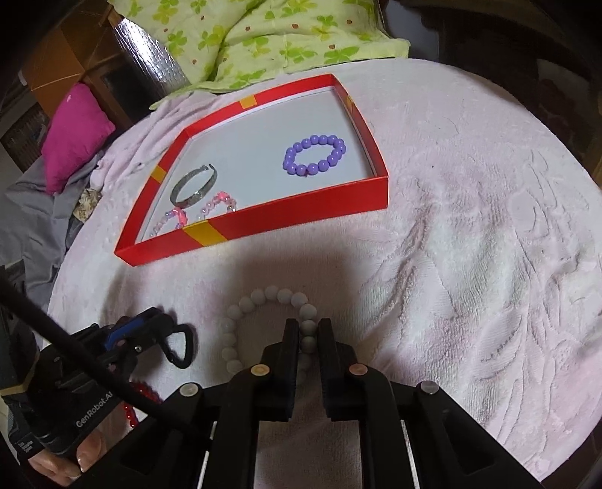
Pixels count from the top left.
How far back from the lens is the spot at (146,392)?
approx. 13.6 cm
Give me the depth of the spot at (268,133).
approx. 24.1 cm
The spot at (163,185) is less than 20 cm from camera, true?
no
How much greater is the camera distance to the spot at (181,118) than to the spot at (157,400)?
approx. 27.7 cm
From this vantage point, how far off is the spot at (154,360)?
approx. 14.8 cm
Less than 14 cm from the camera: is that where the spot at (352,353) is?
yes
